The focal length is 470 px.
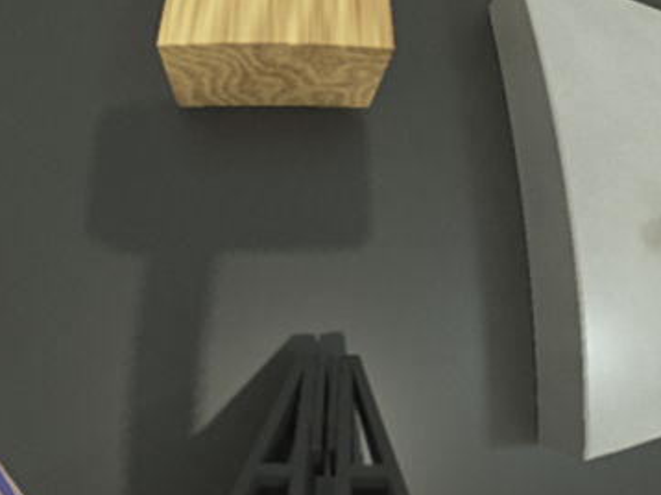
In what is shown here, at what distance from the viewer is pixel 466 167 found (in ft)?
0.401

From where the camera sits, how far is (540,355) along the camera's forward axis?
112 millimetres

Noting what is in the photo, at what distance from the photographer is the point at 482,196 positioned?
0.121 metres

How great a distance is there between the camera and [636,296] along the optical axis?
97 millimetres

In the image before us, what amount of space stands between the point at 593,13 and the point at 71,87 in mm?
155

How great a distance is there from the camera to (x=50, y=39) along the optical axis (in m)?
0.115

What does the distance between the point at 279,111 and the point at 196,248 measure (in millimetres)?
41

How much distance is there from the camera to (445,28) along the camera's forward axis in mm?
131

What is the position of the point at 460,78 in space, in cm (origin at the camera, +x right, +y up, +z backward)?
(3.8, 5.0, -12.8)

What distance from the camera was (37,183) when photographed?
10.8 cm

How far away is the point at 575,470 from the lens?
11.0cm

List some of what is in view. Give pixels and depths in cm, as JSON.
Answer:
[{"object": "box", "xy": [621, 207], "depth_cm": 10.1}]

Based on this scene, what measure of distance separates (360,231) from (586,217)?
0.055 m

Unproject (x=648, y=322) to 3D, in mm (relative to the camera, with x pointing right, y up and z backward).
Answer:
(79, -19, -96)
